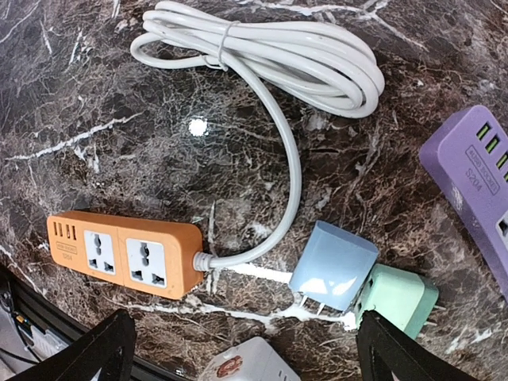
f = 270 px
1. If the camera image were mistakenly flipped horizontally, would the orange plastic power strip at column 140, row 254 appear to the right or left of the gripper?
Right
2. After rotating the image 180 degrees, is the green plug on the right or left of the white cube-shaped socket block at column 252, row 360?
Left
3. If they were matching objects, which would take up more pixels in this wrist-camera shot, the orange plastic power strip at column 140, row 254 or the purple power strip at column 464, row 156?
The purple power strip
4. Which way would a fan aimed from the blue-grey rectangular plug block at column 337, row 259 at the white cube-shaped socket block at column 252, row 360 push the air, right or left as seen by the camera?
Left
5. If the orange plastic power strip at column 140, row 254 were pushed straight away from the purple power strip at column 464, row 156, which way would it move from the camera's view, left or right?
Left
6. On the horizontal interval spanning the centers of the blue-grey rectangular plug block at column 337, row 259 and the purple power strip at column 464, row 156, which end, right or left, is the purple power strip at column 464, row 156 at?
Right
